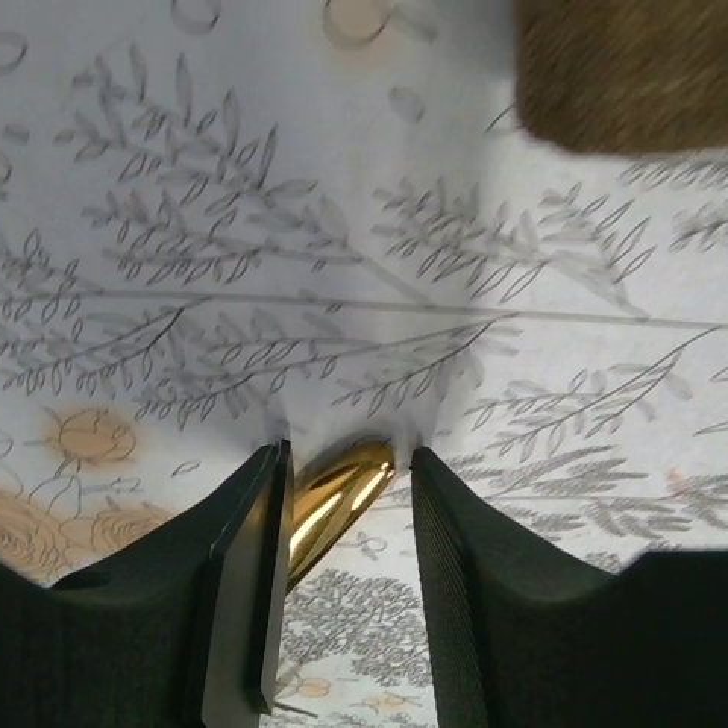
For the slender shiny golden utensil at x=338, y=492 to end up at the brown napkin at x=646, y=75, does it shift right or left?
Answer:
right
In the image, to move the brown napkin at x=646, y=75 to the slender shiny golden utensil at x=338, y=492, is the direction down or up?
Answer:
down
Does moving the slender shiny golden utensil at x=338, y=492 to where the brown napkin at x=646, y=75 is mean moving it farther from the camera or closer to the camera?
Answer:
closer
